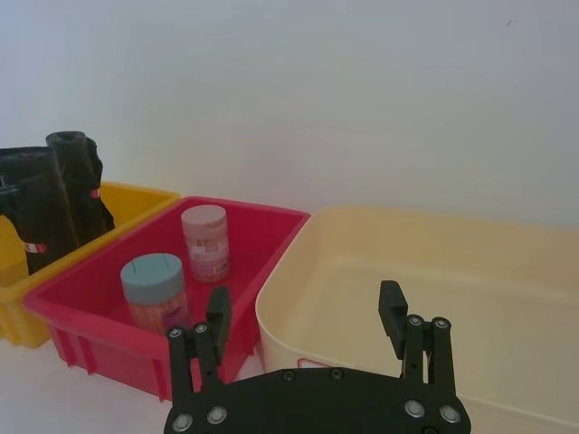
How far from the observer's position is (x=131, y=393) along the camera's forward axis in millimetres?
288

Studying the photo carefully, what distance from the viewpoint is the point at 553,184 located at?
40.1 centimetres

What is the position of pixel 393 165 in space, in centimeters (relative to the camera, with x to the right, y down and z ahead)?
(13.3, -6.7, 45.9)

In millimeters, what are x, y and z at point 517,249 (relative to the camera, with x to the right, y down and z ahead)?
(254, 36, 395)

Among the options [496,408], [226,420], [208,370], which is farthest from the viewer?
[496,408]

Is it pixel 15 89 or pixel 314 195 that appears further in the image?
pixel 15 89

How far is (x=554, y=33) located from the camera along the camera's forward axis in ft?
1.107

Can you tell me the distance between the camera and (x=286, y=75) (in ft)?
1.497

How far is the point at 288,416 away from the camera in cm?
10.2

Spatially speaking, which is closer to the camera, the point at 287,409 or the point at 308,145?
the point at 287,409

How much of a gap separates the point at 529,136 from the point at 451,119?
8.3cm

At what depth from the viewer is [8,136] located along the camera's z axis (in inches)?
27.58

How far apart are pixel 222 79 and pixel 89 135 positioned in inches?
11.71

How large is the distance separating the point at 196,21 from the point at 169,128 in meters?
0.166

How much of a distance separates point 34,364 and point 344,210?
1.132 feet

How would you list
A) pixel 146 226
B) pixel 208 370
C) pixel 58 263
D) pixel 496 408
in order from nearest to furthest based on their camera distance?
pixel 208 370
pixel 496 408
pixel 58 263
pixel 146 226

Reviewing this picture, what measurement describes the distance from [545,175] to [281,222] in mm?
307

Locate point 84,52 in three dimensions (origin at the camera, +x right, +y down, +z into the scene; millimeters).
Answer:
(-324, -258, 552)

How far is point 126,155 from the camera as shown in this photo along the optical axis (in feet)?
2.011

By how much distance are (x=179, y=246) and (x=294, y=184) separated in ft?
0.601

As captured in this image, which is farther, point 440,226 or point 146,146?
point 146,146

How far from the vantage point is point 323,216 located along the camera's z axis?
0.423m

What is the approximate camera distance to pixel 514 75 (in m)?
0.366
